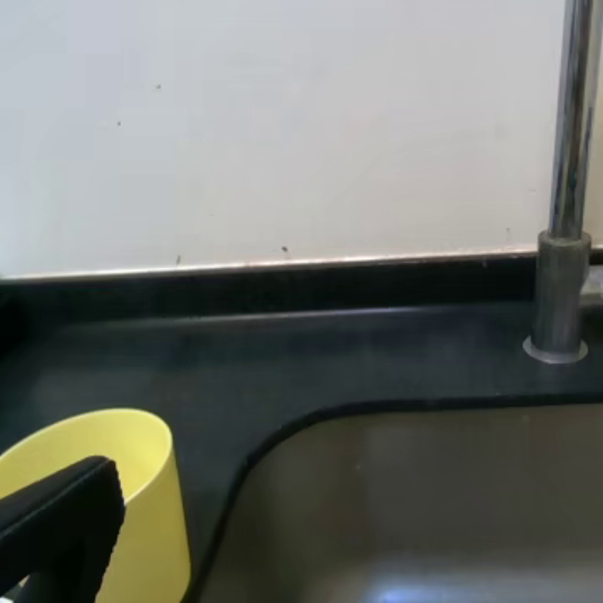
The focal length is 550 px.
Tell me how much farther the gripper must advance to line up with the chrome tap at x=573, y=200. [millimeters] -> 294 millimeters
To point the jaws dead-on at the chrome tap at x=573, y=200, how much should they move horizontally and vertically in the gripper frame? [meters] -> right: 0.121 meters and down: 0.036 meters
